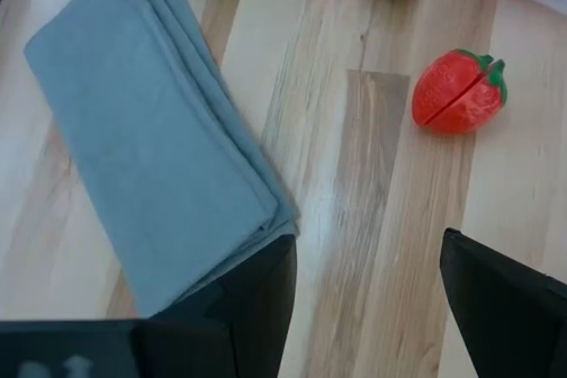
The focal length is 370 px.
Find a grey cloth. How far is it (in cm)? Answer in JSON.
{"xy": [191, 205], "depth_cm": 22.0}
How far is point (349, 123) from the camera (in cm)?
22.9
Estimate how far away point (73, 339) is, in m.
0.035
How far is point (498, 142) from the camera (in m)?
0.209
